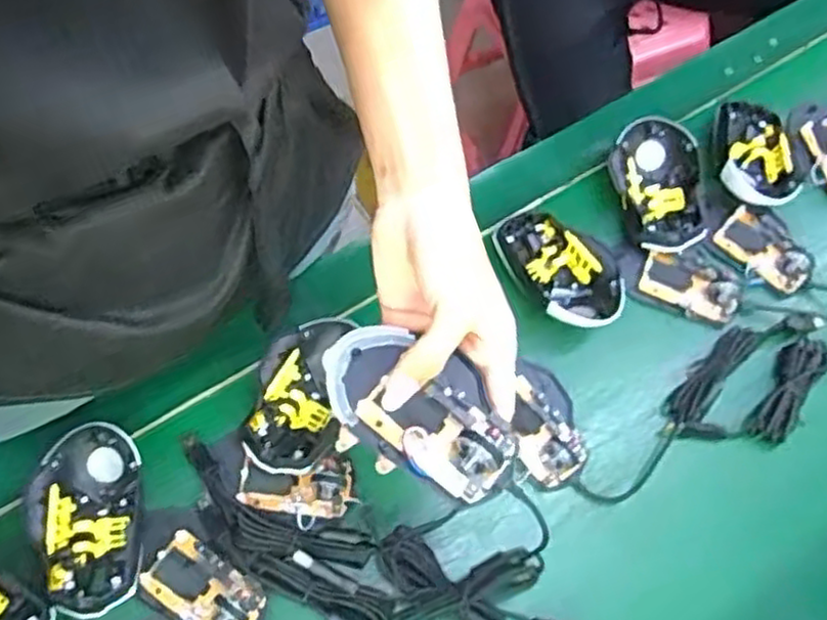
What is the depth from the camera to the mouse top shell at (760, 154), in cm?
66.4
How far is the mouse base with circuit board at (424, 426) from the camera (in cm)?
39.5
